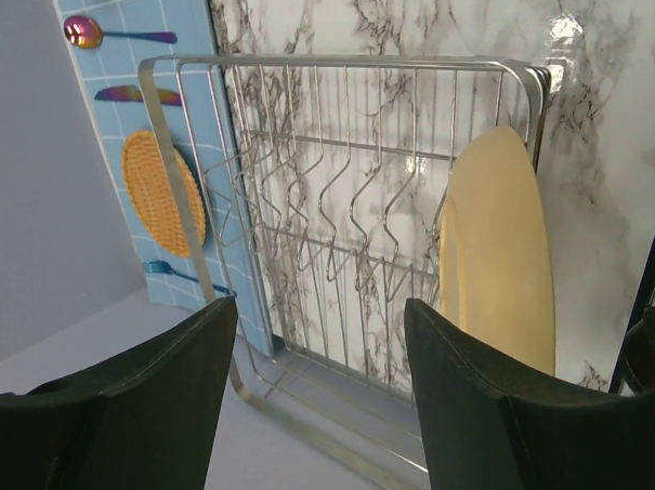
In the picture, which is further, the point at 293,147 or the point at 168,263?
the point at 168,263

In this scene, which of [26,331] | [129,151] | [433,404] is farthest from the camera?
[26,331]

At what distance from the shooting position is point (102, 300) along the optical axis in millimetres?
762

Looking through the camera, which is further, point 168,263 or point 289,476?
point 168,263

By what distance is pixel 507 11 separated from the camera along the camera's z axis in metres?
0.269

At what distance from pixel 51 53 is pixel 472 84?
2.012 ft

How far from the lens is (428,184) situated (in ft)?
1.155

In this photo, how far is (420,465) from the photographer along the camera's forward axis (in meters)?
0.433

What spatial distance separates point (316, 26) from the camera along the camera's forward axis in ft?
1.174

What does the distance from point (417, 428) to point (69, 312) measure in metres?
0.601

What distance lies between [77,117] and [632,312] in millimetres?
750

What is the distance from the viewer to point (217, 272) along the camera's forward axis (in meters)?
0.610

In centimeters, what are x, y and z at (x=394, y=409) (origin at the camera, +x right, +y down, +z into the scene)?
(7.8, 19.0, 48.2)

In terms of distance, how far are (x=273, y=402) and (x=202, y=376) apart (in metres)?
0.448

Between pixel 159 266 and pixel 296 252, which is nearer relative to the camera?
pixel 296 252

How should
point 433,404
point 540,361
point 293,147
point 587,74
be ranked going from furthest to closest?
1. point 293,147
2. point 587,74
3. point 540,361
4. point 433,404

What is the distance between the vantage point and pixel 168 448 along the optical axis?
90 millimetres

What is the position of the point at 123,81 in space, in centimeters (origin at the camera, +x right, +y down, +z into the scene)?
(-26.7, -21.4, 56.3)

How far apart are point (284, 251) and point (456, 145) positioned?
248 millimetres

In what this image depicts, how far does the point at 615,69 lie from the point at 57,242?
75.0 centimetres

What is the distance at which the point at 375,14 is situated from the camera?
1.058ft

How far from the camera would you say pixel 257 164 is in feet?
1.546

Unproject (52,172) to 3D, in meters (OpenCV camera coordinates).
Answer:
(-0.420, -0.110, 0.653)
